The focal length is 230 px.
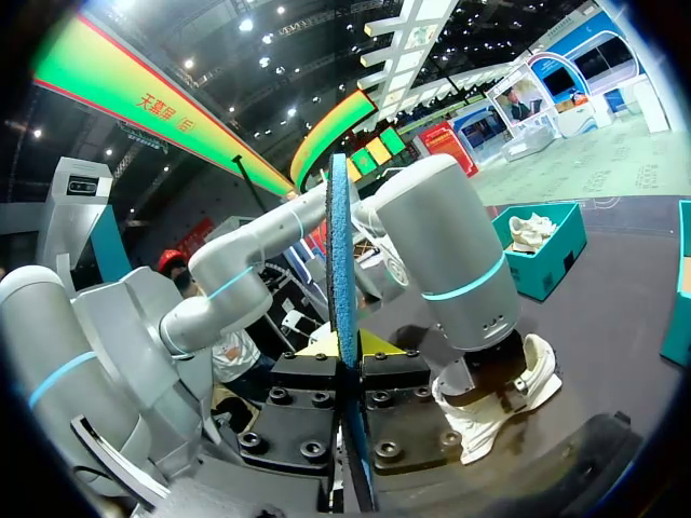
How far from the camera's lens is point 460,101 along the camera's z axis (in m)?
7.505

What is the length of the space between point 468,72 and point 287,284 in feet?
32.611

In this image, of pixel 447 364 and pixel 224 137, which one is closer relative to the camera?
pixel 447 364

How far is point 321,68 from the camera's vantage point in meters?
5.139

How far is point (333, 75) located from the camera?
219.35 inches

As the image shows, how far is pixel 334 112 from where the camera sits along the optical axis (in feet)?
22.379

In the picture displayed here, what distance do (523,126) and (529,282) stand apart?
733.2 centimetres

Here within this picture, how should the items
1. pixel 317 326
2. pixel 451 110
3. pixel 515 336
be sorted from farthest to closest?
1. pixel 451 110
2. pixel 317 326
3. pixel 515 336

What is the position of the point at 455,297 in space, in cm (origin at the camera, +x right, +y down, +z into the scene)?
(9.0, 4.2, 18.0)

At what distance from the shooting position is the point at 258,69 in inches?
165.49

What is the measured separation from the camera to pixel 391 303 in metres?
1.069

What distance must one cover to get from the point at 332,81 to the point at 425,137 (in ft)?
12.081

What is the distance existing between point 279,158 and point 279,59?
4.115 metres

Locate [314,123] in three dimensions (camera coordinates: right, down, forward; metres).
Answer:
(-1.289, -4.524, 7.385)

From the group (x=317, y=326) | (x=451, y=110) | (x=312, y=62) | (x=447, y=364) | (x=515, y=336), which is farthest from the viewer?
(x=451, y=110)

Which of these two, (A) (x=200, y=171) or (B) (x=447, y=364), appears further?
(A) (x=200, y=171)

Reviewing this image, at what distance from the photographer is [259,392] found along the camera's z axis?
1251 millimetres

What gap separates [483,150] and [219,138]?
27.897ft

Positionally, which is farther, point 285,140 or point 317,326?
point 285,140

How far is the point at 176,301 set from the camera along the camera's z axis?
47.3cm

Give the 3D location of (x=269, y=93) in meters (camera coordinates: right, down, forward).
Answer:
(-2.307, -4.421, 5.156)

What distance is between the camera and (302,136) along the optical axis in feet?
25.366

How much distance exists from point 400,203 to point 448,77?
9.759 meters
